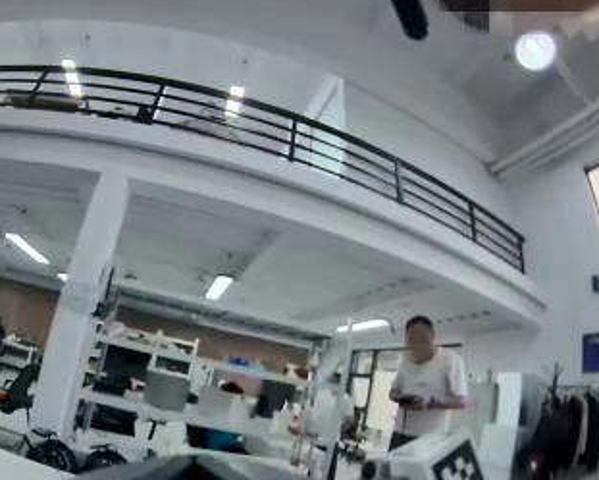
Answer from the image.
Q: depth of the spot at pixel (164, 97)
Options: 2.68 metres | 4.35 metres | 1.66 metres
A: 2.68 metres
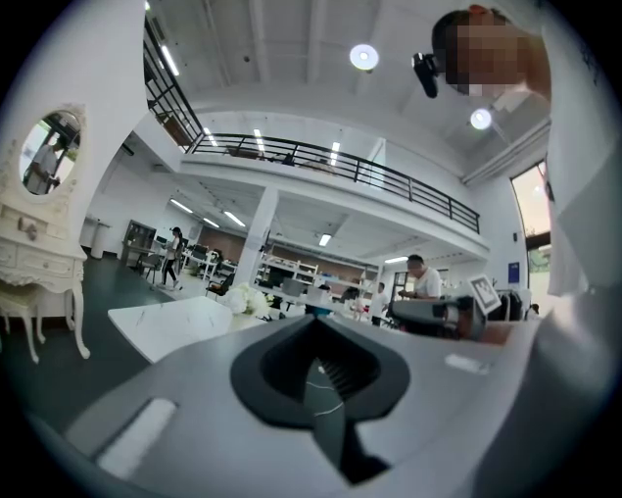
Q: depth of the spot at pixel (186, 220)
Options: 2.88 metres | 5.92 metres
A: 5.92 metres
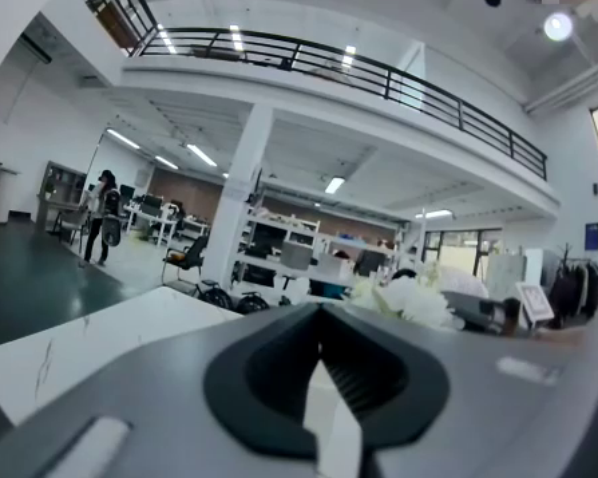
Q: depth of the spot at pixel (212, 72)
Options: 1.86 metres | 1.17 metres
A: 1.86 metres
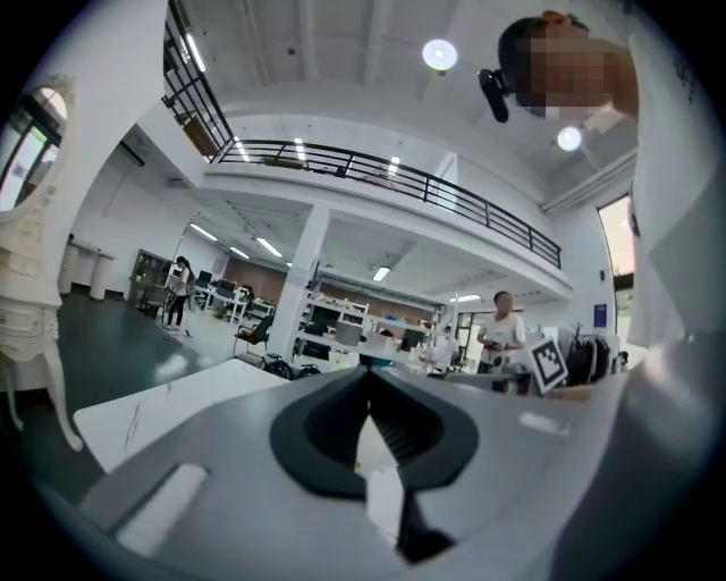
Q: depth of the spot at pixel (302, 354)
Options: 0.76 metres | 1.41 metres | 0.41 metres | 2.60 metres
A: 2.60 metres
